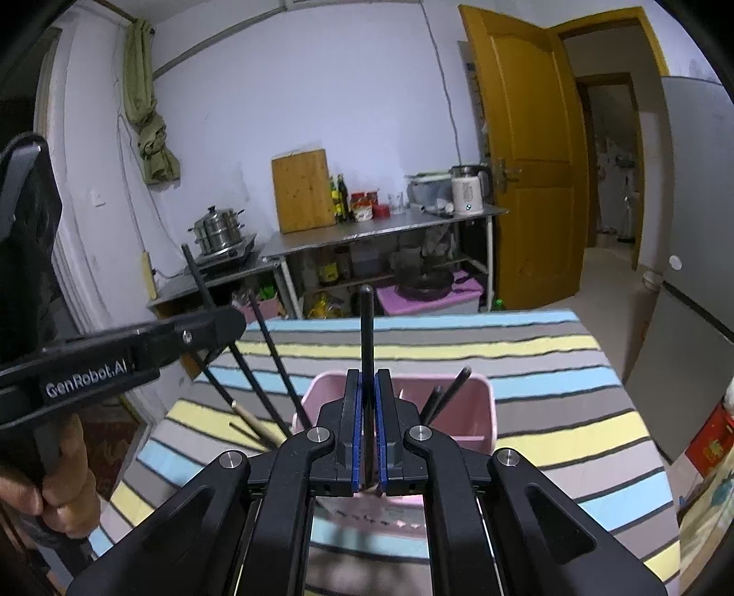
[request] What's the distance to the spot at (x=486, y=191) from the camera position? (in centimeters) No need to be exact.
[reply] 118cm
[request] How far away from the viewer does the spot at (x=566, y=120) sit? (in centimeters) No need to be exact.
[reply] 111cm
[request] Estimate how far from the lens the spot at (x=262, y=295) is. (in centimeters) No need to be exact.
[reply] 124cm
